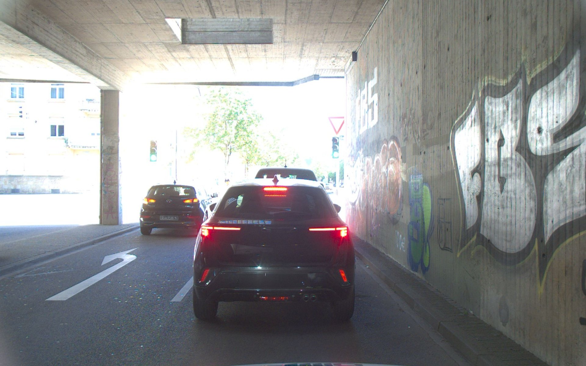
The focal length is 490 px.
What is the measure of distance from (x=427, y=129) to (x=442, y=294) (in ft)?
7.58

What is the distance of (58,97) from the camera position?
47.1m

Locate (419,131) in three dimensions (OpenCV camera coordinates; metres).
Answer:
(1.90, -0.72, 7.70)

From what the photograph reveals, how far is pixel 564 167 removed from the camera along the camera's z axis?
380 centimetres

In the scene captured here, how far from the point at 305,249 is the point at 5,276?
535 cm

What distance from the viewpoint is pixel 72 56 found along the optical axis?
462 inches

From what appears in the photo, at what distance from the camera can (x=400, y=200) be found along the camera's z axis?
889cm

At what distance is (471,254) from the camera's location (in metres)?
5.66

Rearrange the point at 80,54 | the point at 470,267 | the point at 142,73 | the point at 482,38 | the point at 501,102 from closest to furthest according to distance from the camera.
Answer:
the point at 501,102 → the point at 482,38 → the point at 470,267 → the point at 80,54 → the point at 142,73

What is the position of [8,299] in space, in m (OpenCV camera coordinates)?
(-3.67, 1.44, 6.24)

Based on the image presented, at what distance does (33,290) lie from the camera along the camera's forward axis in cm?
673

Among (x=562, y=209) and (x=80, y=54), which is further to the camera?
(x=80, y=54)

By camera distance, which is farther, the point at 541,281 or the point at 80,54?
the point at 80,54

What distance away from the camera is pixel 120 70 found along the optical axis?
15.2 metres

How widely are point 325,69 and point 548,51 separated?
39.2ft

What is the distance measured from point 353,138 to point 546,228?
10457 mm

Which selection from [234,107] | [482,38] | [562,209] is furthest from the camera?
[234,107]

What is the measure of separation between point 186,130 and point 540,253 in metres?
54.5

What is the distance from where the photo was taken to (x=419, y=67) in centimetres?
772

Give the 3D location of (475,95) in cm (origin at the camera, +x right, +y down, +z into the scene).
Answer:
(201, -91, 556)

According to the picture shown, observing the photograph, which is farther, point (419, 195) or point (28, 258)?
point (28, 258)

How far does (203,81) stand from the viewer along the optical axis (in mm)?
17182

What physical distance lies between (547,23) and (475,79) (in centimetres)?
147
